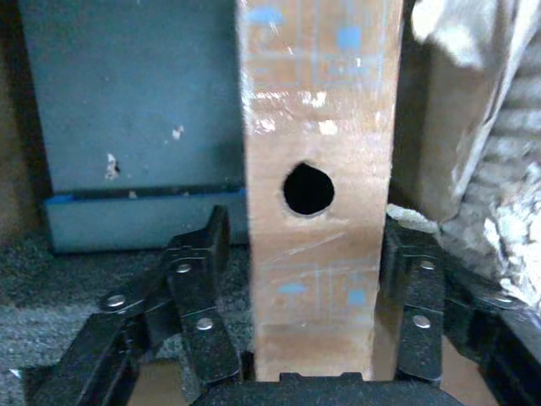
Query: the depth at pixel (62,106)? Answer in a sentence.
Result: Looking through the camera, pixel (62,106) is about 25.1 cm away.
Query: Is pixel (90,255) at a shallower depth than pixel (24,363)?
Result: No
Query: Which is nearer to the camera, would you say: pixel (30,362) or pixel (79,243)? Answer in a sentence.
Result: Of pixel (30,362) and pixel (79,243), the camera is closer to pixel (30,362).
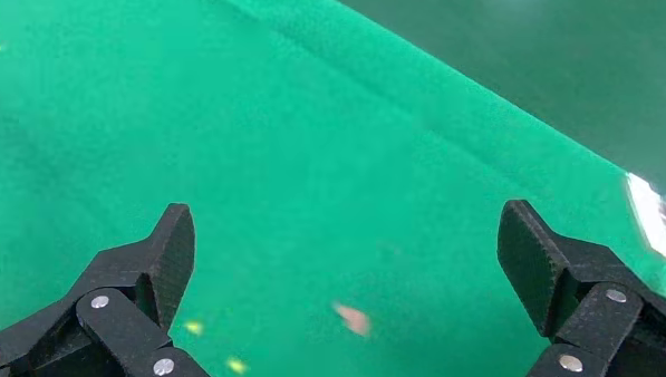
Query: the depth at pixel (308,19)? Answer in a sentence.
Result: Looking through the camera, pixel (308,19) is about 63.3 cm away.
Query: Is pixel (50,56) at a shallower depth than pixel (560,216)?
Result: No
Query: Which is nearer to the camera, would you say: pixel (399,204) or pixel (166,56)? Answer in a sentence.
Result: Of pixel (399,204) and pixel (166,56), the camera is closer to pixel (399,204).
